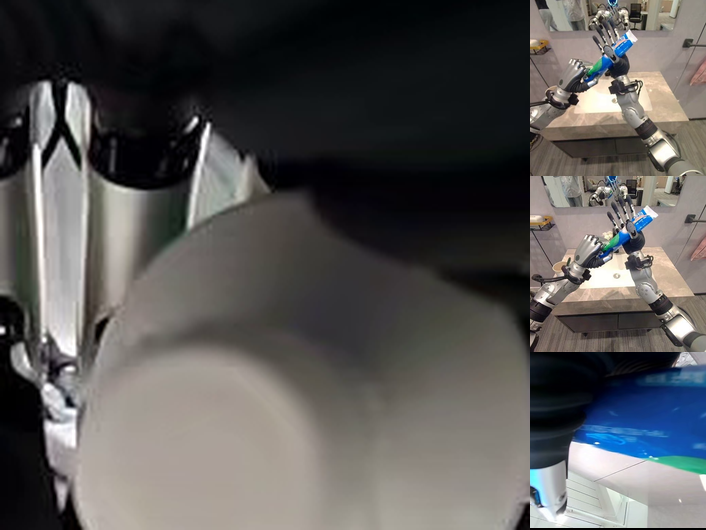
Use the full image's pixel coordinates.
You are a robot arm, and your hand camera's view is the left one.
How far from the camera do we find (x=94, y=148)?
12.3 centimetres

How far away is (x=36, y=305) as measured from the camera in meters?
0.145

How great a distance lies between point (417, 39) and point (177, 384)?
0.184 ft

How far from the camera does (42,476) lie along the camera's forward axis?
127 millimetres

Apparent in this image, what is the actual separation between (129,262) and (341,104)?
7.2 cm

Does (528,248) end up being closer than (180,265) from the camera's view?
Yes

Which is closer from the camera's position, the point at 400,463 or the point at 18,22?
the point at 18,22

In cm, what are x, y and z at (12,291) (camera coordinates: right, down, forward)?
(-4.1, 0.4, 13.9)

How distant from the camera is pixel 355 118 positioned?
2.59 inches

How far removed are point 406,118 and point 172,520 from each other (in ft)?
0.208

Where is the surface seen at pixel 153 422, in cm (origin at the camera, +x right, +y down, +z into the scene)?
(-1.4, 2.0, 10.7)

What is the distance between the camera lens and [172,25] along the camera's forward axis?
2.67 inches

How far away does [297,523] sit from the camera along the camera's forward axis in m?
0.102

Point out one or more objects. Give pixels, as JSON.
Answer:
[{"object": "white cap", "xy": [303, 428]}]

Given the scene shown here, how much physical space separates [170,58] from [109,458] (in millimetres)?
56

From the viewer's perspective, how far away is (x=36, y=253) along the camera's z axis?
14.2 cm

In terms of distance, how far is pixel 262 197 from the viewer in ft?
0.370
